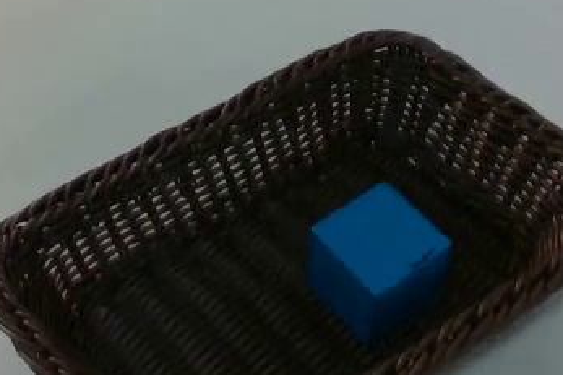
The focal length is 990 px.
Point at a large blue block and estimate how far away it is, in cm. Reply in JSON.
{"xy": [375, 258], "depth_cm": 47.9}
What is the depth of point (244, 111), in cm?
54.8
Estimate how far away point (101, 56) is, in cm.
68.4
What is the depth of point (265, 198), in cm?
57.9
